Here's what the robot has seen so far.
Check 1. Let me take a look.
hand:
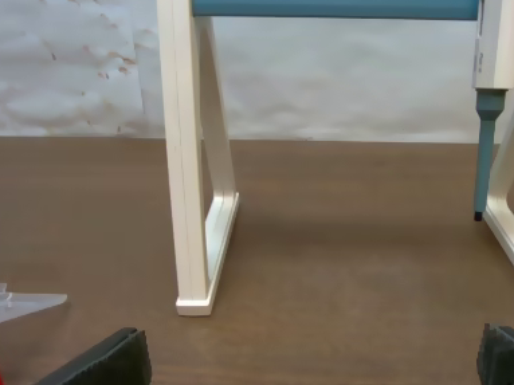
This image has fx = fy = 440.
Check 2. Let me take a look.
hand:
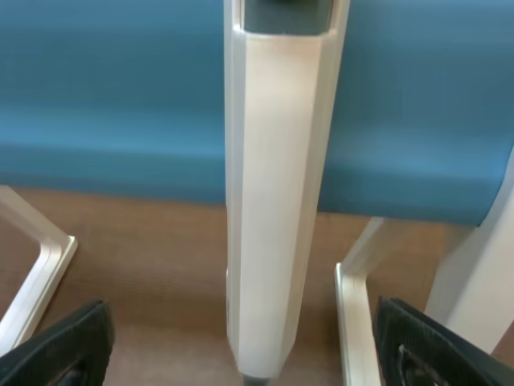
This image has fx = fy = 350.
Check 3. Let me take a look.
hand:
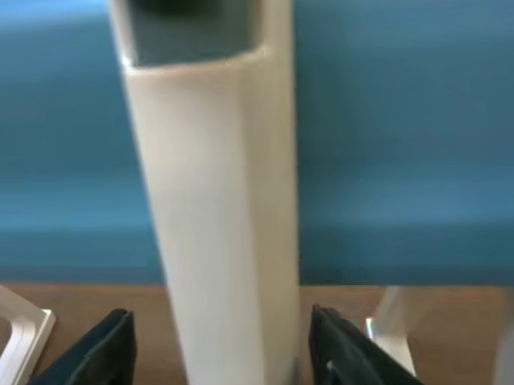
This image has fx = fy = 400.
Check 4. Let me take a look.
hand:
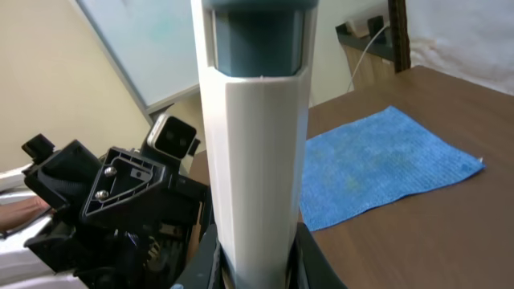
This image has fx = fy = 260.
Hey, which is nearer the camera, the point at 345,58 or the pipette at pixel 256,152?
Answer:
Going with the pipette at pixel 256,152.
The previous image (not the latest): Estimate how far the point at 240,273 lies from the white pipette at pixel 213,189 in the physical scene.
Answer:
Close to 0.015 m.
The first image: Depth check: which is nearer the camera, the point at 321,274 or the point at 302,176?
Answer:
I'd say the point at 321,274.
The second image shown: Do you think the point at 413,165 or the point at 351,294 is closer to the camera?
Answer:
Should be the point at 413,165.
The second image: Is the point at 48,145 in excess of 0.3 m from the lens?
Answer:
No
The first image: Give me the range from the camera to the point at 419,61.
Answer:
About 0.562 m from the camera.
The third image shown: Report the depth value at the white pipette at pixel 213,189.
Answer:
Somewhere near 0.054 m.
